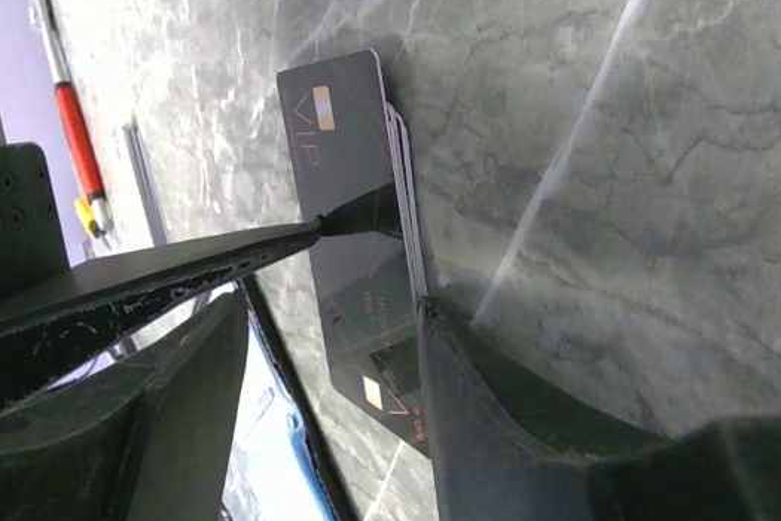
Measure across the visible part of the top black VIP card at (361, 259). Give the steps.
Real size ~ 10.3 cm
Endpoints: (326, 62), (393, 431)
Apparent size = sqrt((393 - 326)**2 + (431 - 62)**2) = 375 px
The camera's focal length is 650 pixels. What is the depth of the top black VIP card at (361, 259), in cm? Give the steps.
Distance = focal length * real size / apparent size = 650 * 10.3 / 375 = 17.9 cm
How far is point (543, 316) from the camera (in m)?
0.121
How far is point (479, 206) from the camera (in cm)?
12.9
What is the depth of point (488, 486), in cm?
7.3
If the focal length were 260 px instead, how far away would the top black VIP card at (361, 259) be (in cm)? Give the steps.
Distance = focal length * real size / apparent size = 260 * 10.3 / 375 = 7.1 cm
